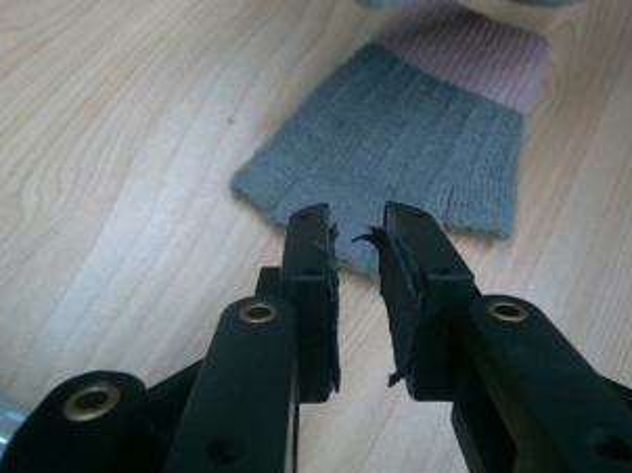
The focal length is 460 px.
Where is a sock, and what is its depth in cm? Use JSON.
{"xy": [404, 130], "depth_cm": 21.6}
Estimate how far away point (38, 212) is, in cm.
18.4
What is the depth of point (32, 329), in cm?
16.7
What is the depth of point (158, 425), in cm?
6.6
